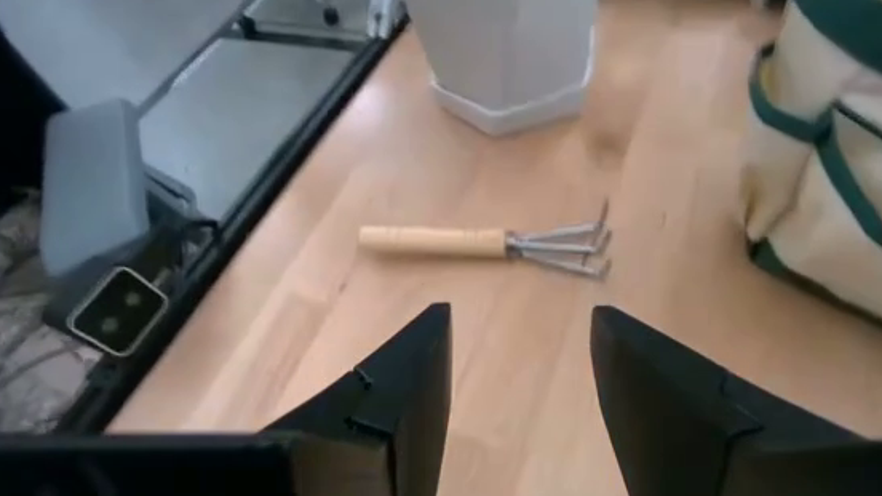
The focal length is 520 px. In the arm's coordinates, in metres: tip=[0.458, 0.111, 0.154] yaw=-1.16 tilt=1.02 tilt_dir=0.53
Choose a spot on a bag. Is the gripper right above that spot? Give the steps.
Bag: at (881, 164)
Going straight down, the gripper lands at: (564, 494)
Error right in the picture: about 0.135 m
Error up in the picture: about 0.094 m
Picture right, in the arm's axes = (cos(yaw), sin(yaw)) = (cos(-1.16), sin(-1.16)) = (0.399, -0.917)
Picture up, in the arm's axes = (-sin(yaw), cos(yaw)) = (0.917, 0.399)
Move = error right * picture right + error up * picture up = 0.135 * (0.399, -0.917) + 0.094 * (0.917, 0.399) = (0.140, -0.086) m
Target = tip + move = (0.458, 0.111) + (0.140, -0.086) = (0.598, 0.025) m
Length of the move = sqrt(0.140^2 + (-0.086)^2) = 0.164 m
Lined up (within 0.02 m)? 0.164 >= 0.02, so no
